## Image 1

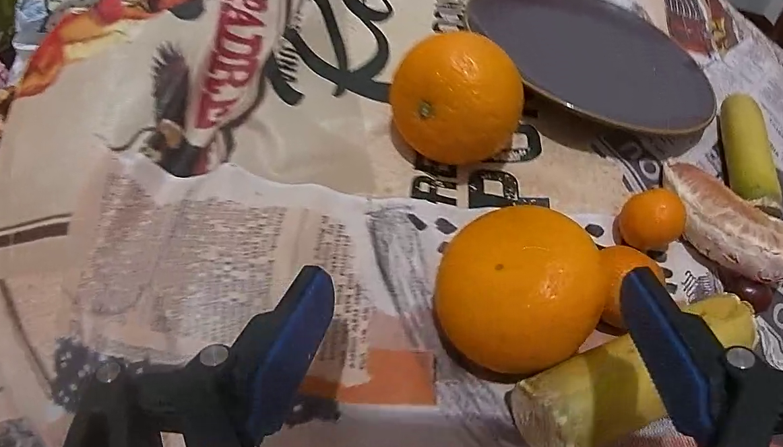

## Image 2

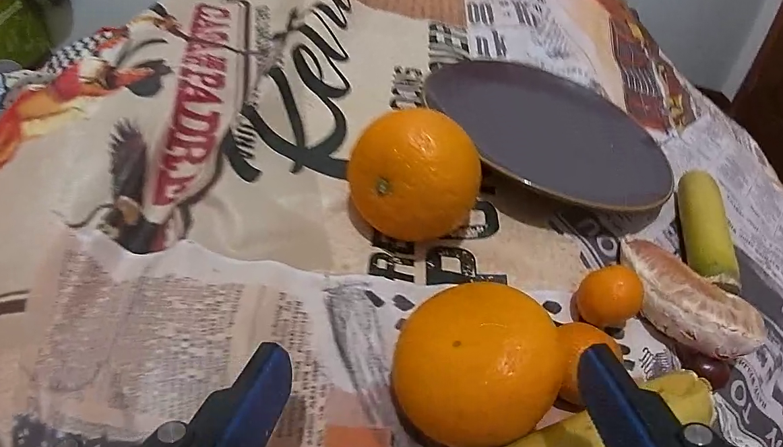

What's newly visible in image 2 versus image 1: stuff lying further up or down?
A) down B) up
B) up

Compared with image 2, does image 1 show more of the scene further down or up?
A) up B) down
B) down

